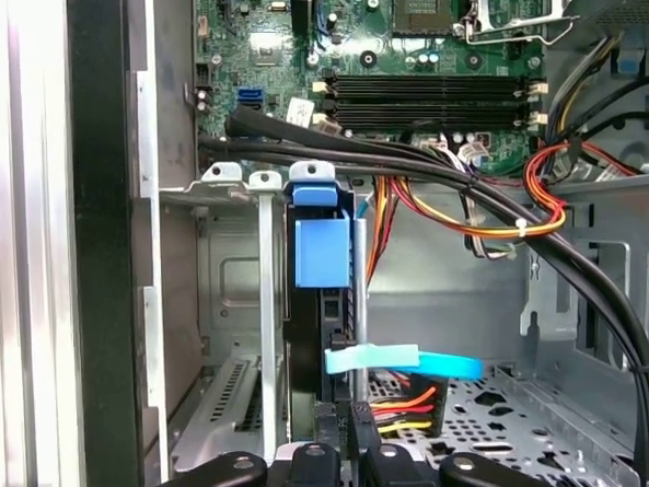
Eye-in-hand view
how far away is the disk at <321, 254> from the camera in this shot About 16.7 centimetres from the camera.
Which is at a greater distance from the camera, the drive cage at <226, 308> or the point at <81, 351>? It would be the drive cage at <226, 308>.
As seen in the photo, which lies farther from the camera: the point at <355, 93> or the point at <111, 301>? The point at <355, 93> is farther.
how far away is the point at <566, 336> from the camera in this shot Close to 27.6 centimetres.
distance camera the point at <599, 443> 21.3 centimetres from the camera.
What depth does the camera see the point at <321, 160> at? Looks like 23.5 centimetres.
